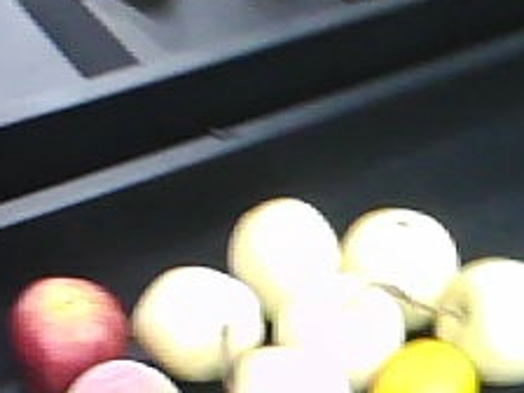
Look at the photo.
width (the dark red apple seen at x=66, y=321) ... 74 millimetres
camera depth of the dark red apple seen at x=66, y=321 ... 711 millimetres
